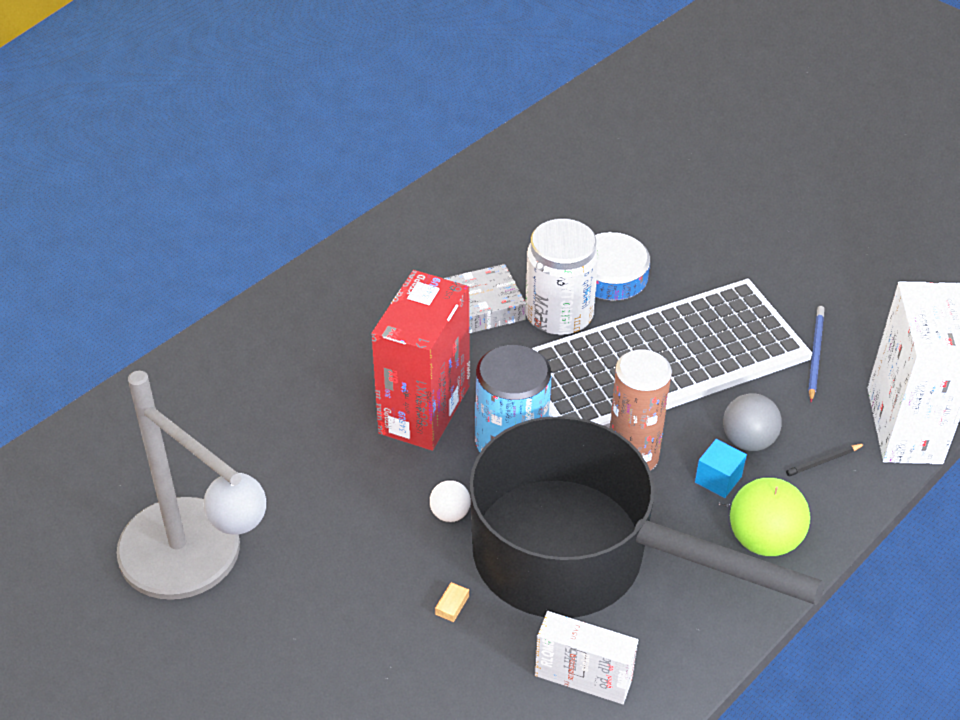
How wide is the ball seen at (752, 422) where the fingers would close on it? Give it in m. Reply in plain English.
Just about 0.06 m.
How wide is the block seen at (720, 468) where the fingers would close on it? Give it in m. Reply in plain English.
Just about 0.04 m.
Say the depth of the ball seen at (752, 422). Give it in m. Reply in plain English.
1.43 m from the camera.
